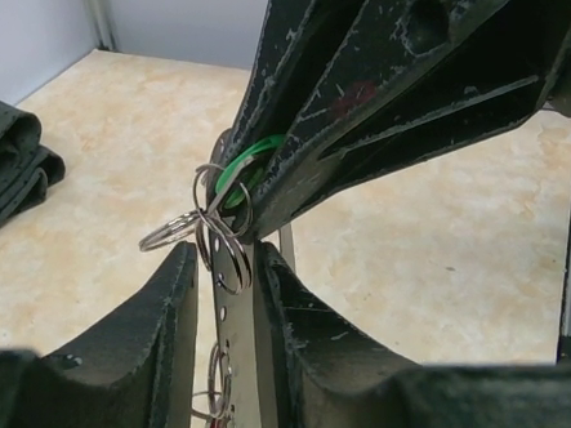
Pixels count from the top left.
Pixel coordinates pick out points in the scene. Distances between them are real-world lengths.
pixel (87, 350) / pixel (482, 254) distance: 475 mm.
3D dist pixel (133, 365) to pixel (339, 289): 422 mm.
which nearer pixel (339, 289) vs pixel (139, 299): Pixel (139, 299).
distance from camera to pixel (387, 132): 121 mm.
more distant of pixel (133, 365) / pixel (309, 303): Pixel (309, 303).
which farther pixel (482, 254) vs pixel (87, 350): Pixel (482, 254).
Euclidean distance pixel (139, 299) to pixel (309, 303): 31 mm.
